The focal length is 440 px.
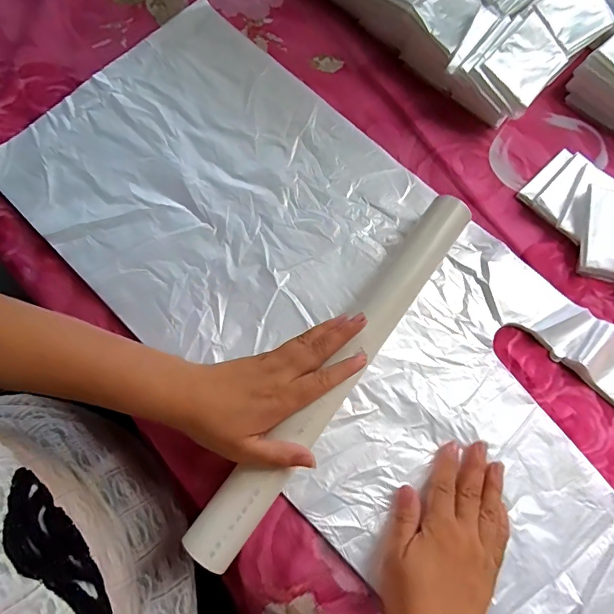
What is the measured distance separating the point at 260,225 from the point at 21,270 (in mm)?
228

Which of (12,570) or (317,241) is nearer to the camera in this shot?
(12,570)

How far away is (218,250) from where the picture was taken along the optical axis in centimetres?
41.6

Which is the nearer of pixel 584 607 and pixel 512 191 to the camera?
pixel 584 607

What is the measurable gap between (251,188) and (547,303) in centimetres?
30.1

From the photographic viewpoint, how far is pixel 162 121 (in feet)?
1.496

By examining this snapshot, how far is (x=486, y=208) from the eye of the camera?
1.449ft

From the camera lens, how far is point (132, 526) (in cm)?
36.2

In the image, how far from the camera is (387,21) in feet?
1.568

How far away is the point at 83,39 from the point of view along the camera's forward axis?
48.0 cm

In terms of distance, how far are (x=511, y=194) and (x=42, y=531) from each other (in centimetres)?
47.8

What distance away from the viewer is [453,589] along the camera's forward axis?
0.296 m

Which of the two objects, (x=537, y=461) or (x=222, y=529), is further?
(x=537, y=461)

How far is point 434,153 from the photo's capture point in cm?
45.8

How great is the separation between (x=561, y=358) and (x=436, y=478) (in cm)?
16.2

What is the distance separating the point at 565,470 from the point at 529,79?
37.4 cm

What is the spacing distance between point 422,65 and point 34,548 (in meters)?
0.527

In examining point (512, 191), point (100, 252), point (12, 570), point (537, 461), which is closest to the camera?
point (12, 570)

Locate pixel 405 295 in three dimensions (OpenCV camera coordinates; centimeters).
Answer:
(8.6, -1.0, 38.2)

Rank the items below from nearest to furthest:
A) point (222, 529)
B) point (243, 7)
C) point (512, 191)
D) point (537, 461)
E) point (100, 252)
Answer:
1. point (222, 529)
2. point (537, 461)
3. point (100, 252)
4. point (512, 191)
5. point (243, 7)

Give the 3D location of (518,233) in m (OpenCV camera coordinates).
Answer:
(0.210, -0.073, 0.435)

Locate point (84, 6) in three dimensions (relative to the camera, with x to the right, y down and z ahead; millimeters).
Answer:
(-241, -326, 477)

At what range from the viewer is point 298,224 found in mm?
427
